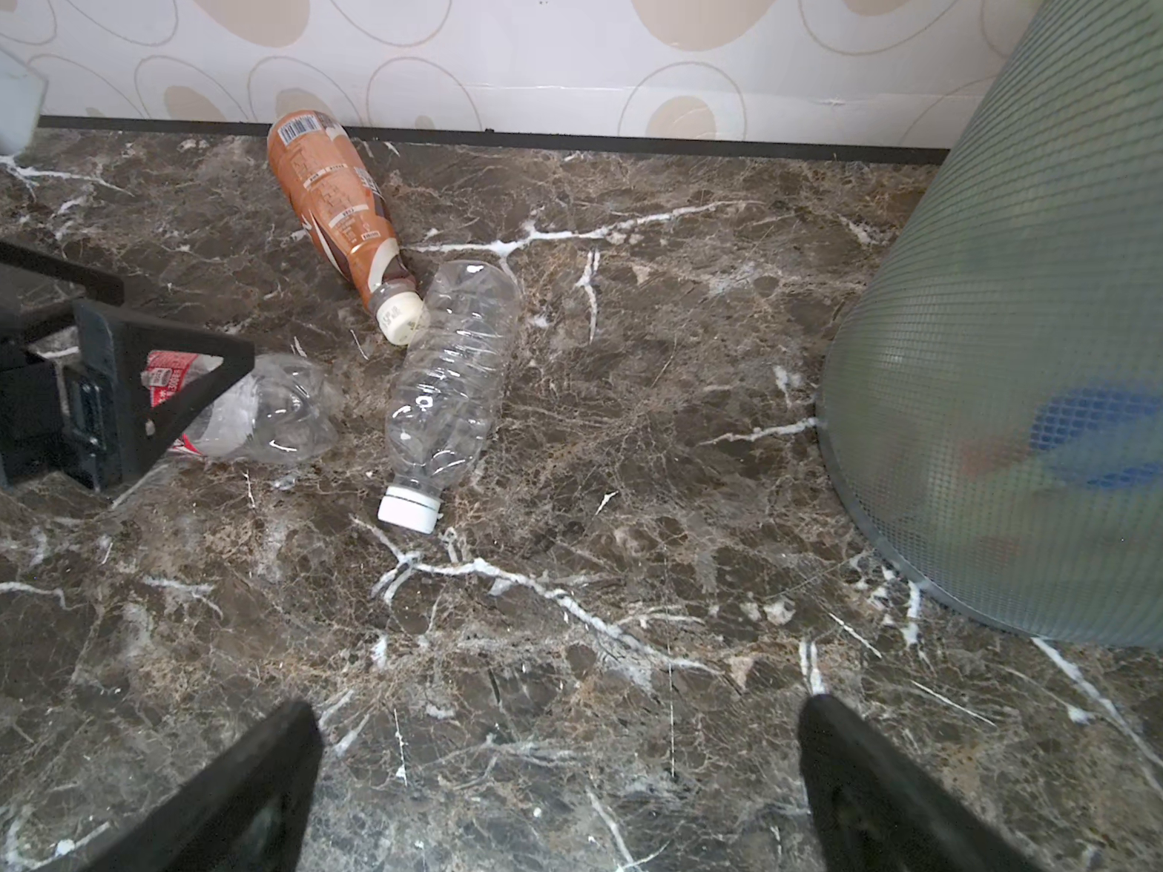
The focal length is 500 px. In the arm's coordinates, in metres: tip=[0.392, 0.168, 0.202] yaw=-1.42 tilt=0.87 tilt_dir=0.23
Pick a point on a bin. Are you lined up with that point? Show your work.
Bin: at (1081, 269)
Going straight down, the gripper lands at: (588, 685)
Gap right in the picture ≈ 0.144 m
Gap up in the picture ≈ 0.102 m
Picture right, in the arm's axes = (cos(yaw), sin(yaw)) = (cos(-1.42), sin(-1.42)) = (0.150, -0.989)
Picture up, in the arm's axes = (-sin(yaw), cos(yaw)) = (0.989, 0.150)
Move = gap right * picture right + gap up * picture up = 0.144 * (0.150, -0.989) + 0.102 * (0.989, 0.150) = (0.122, -0.127) m
New position = tip + move = (0.392, 0.168) + (0.122, -0.127) = (0.514, 0.041) m
Length of the move = sqrt(0.122^2 + (-0.127)^2) = 0.176 m
Lined up (within 0.02 m)? 0.176 >= 0.02, so no
